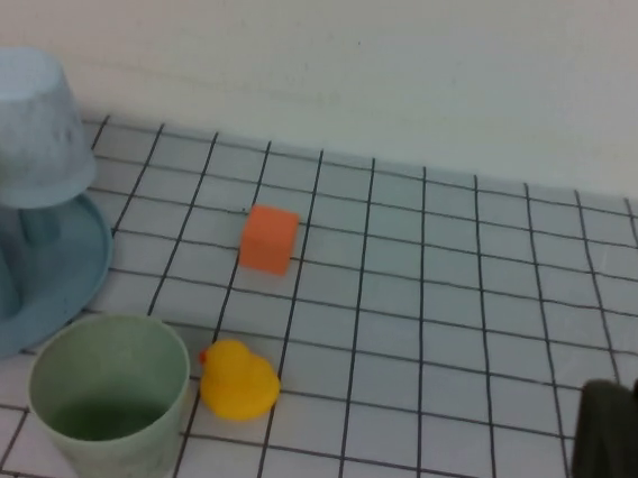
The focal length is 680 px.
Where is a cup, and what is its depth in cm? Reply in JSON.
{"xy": [107, 397], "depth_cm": 40.1}
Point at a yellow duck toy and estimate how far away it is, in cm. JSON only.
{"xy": [236, 382], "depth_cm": 41.3}
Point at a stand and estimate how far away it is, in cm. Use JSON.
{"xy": [51, 273], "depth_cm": 47.5}
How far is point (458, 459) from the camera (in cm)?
43.1
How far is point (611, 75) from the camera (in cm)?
55.1
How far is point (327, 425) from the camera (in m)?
0.431
